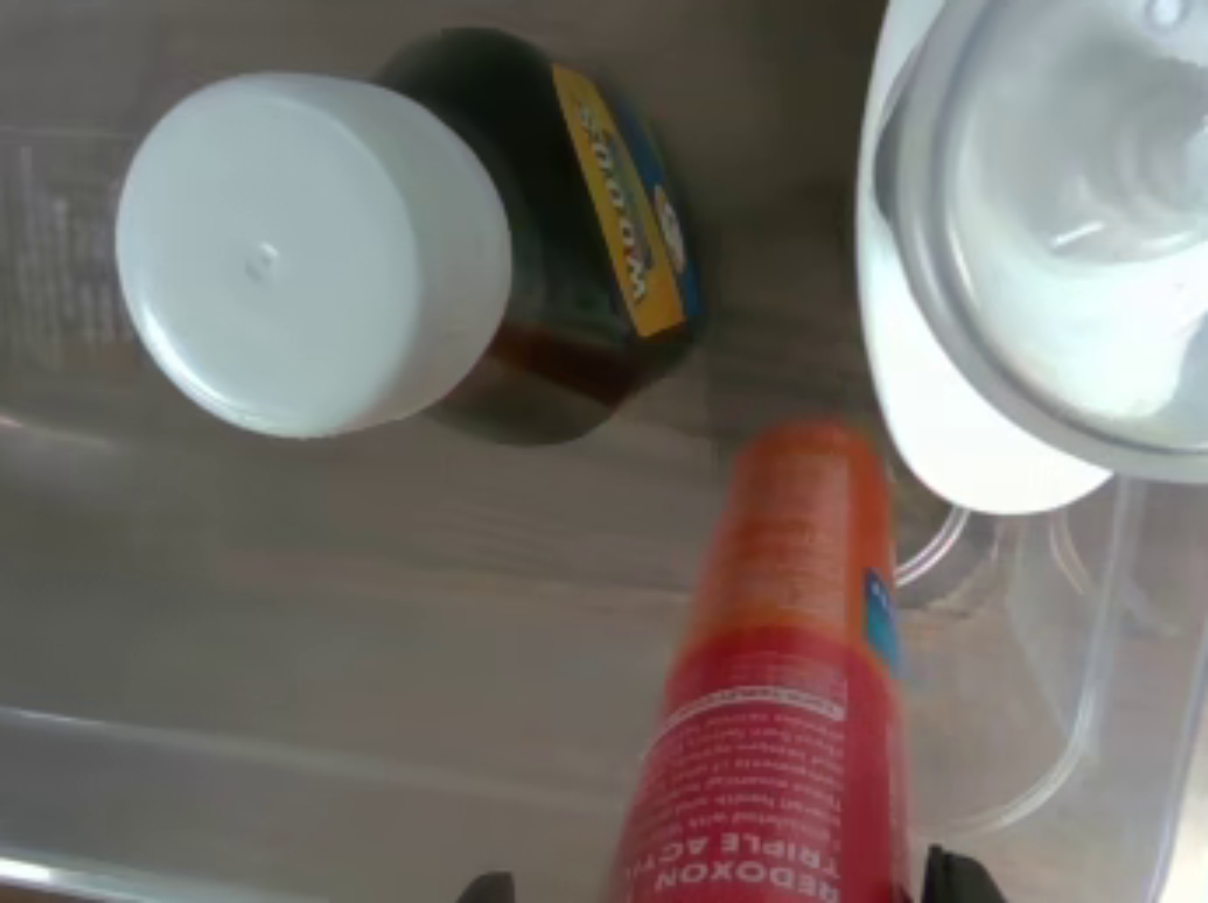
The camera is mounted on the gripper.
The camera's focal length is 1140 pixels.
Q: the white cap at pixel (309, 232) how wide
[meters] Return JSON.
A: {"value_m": 0.033}
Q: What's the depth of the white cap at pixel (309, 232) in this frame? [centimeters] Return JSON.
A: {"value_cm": 9.2}
